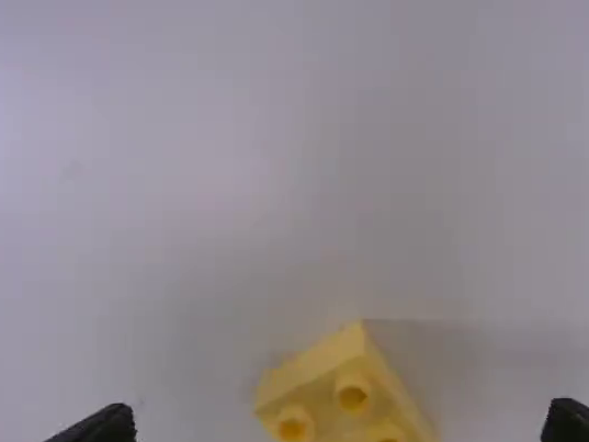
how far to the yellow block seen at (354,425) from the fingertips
My estimate: 6 mm.
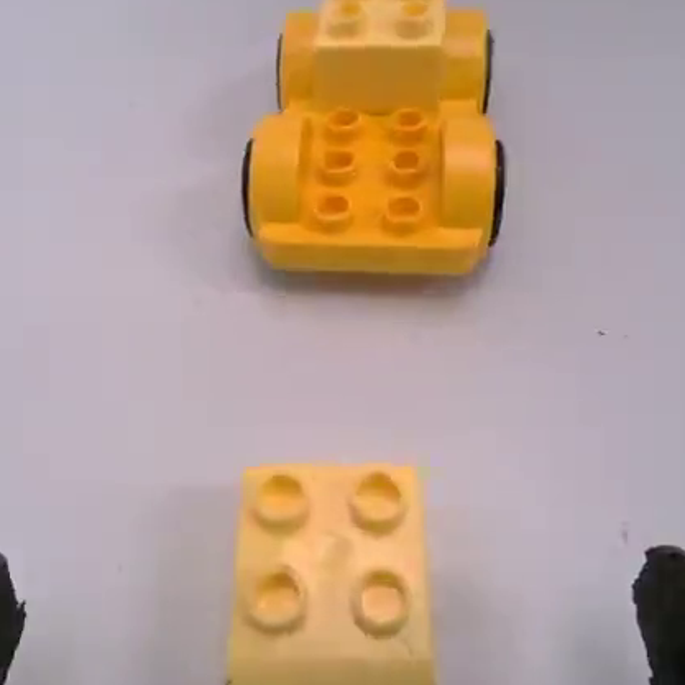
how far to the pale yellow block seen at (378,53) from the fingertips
My estimate: 126 mm.
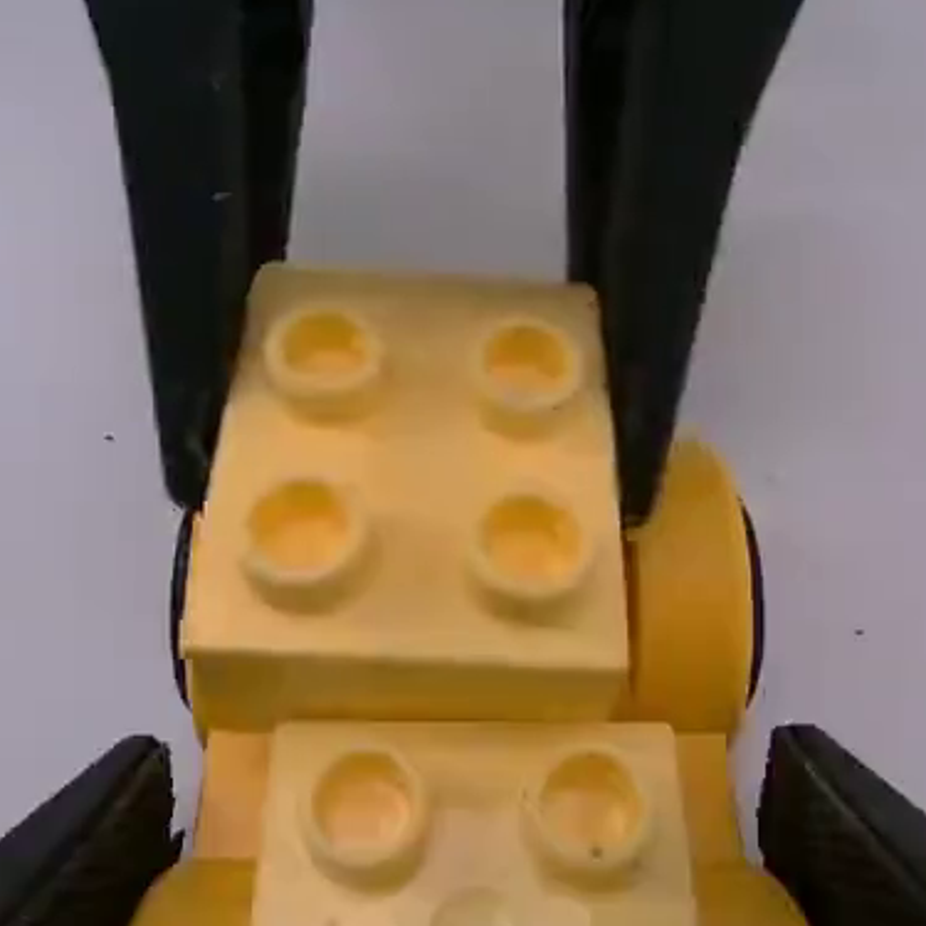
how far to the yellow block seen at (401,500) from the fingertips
My estimate: 35 mm.
